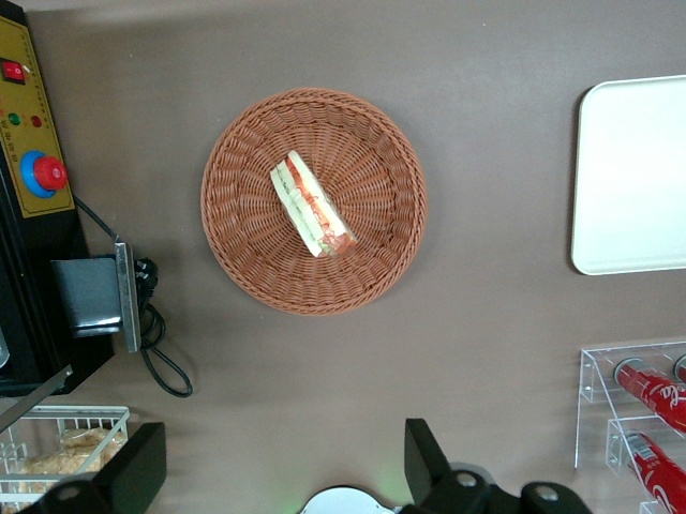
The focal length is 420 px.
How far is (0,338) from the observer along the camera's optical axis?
1.551ft

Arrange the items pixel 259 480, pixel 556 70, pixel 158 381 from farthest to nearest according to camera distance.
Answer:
pixel 259 480
pixel 158 381
pixel 556 70

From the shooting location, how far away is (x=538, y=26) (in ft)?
1.76

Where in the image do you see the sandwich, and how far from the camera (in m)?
[311, 205], 0.493 m

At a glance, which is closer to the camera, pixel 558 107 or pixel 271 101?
pixel 271 101

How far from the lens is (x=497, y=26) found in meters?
0.54

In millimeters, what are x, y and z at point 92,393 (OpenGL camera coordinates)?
(-413, -214, -673)

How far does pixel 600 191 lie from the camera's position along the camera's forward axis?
0.58 metres

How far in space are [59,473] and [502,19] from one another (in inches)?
35.07

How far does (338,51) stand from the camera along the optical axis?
21.43 inches

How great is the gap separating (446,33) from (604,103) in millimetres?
232

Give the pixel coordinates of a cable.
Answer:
[175, 367]

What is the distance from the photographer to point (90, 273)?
21.59 inches

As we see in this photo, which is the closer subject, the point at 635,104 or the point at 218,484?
the point at 635,104

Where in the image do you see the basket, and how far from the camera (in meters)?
(241,246), 0.581 meters

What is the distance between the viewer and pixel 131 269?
0.55 meters

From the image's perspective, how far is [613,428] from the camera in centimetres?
61.8

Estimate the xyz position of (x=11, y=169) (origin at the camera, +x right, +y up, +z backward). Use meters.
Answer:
(-0.379, 0.105, -0.468)

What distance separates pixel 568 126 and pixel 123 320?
2.158 feet

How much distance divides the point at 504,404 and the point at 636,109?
1.543ft
